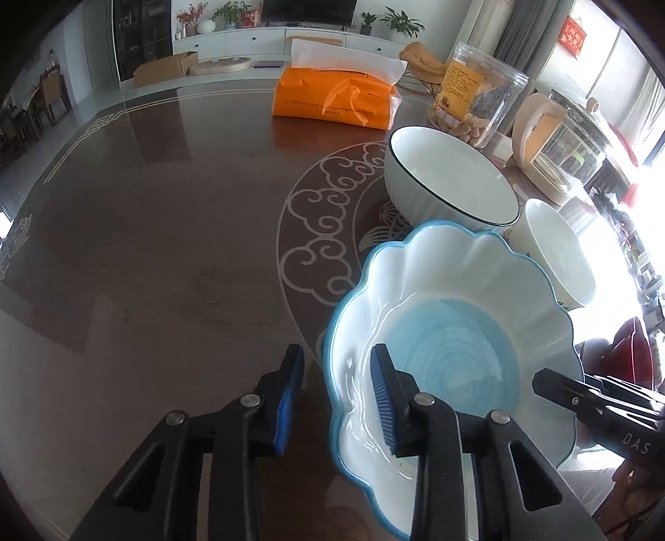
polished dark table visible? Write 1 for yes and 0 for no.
1
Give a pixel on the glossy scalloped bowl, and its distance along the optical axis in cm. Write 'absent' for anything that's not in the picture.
(453, 358), 14.1cm
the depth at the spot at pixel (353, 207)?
The spot at pixel (353, 207) sits about 19.4cm away.
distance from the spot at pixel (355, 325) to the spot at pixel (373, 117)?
Approximately 25.3cm.
